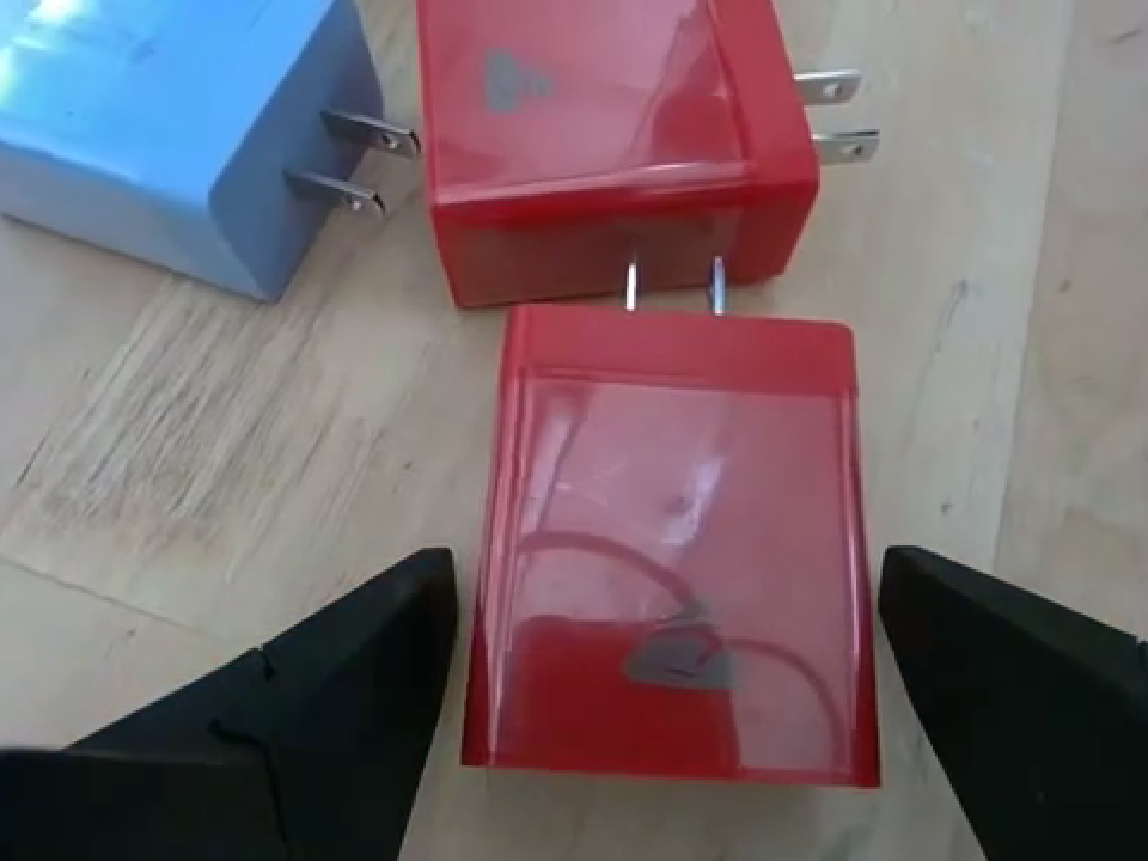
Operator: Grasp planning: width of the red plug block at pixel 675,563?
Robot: 4.4 centimeters
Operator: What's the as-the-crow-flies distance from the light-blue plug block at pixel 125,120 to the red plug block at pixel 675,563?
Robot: 9.2 centimeters
